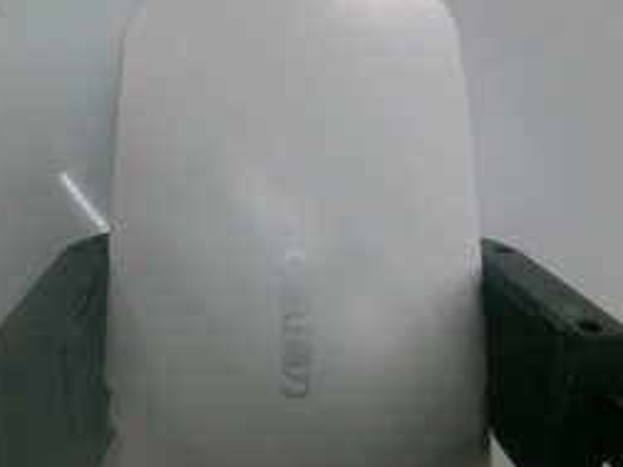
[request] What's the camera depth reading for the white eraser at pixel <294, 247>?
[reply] about 3.4 inches
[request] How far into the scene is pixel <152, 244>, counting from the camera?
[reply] about 3.3 inches
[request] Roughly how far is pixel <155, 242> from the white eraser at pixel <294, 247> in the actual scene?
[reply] about 0.9 inches
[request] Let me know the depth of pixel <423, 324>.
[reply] about 3.4 inches
